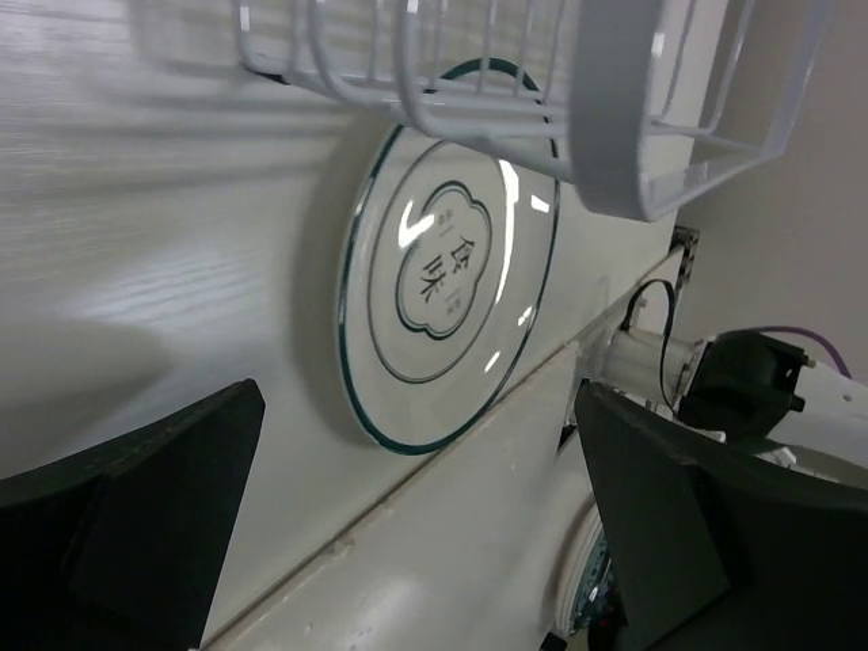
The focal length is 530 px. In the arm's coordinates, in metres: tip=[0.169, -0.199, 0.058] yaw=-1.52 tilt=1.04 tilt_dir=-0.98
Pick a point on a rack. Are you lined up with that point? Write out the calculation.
Rack: pixel (586, 57)
Where the gripper would land if lowered straight down: (276, 343)
Offset right in the image ~ -0.034 m (as if seen from straight overhead; perspective puts the point's pixel right of the landing spot)
Offset up in the image ~ 0.081 m
Image right, in the arm's axes = (cos(yaw), sin(yaw)) = (cos(-1.52), sin(-1.52)) = (0.051, -0.999)
Image up, in the arm's axes = (-sin(yaw), cos(yaw)) = (0.999, 0.051)
Move = offset right * image right + offset up * image up = -0.034 * (0.051, -0.999) + 0.081 * (0.999, 0.051) = (0.079, 0.038) m
New position = tip + move = (0.169, -0.199) + (0.079, 0.038) = (0.248, -0.161) m
Distance to move = sqrt(0.079**2 + 0.038**2) = 0.088 m
Lined up (within 0.02 m)? 0.088 >= 0.02, so no
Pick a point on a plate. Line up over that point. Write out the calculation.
Plate: pixel (444, 267)
Where the gripper would land if lowered straight down: (276, 343)
Offset right in the image ~ 0.097 m
Offset up in the image ~ 0.002 m
Image right, in the arm's axes = (cos(yaw), sin(yaw)) = (cos(-1.52), sin(-1.52)) = (0.051, -0.999)
Image up, in the arm's axes = (-sin(yaw), cos(yaw)) = (0.999, 0.051)
Move = offset right * image right + offset up * image up = 0.097 * (0.051, -0.999) + 0.002 * (0.999, 0.051) = (0.007, -0.097) m
New position = tip + move = (0.169, -0.199) + (0.007, -0.097) = (0.176, -0.296) m
Distance to move = sqrt(0.007**2 + (-0.097)**2) = 0.097 m
Lined up before the move (within 0.02 m)? 0.097 >= 0.02, so no
